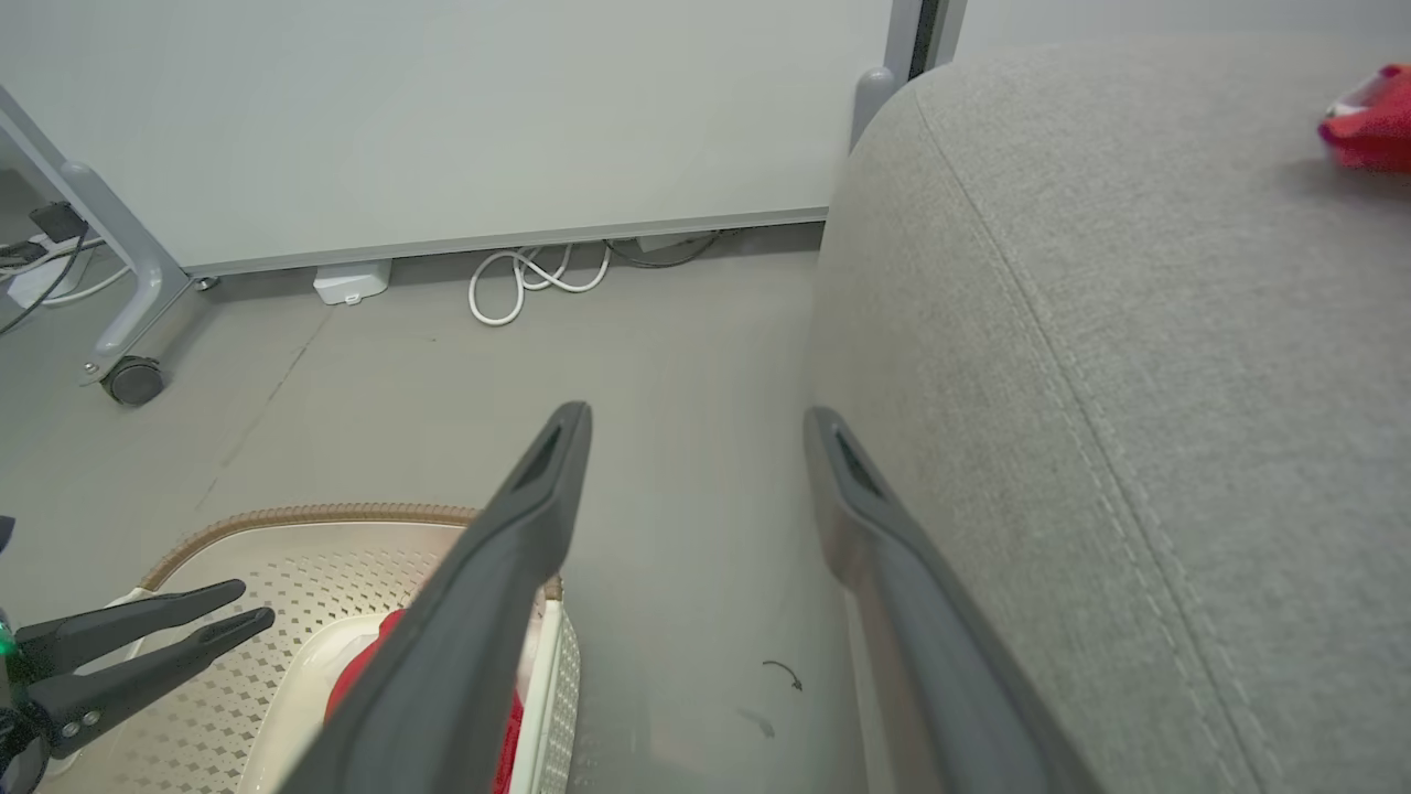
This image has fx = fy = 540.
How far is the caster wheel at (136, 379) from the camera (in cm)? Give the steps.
Real size: about 6.6 cm
Edge pixels: (115, 401), (155, 361)
Size in pixels = sqrt((155 - 115)^2 + (401 - 361)^2) = 57 px
Depth = focal length * real size / size in pixels = 540 * 6.6 / 57 = 62.5 cm
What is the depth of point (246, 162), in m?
0.61
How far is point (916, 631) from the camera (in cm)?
6.2
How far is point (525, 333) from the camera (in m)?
0.69
